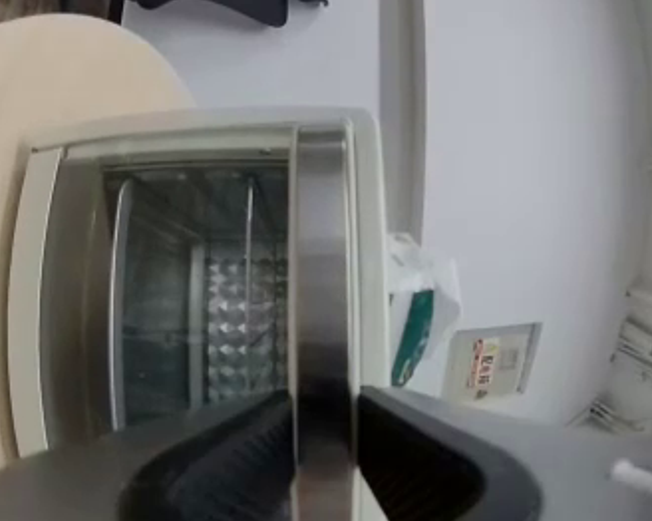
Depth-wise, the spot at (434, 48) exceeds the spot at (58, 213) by 33 in.
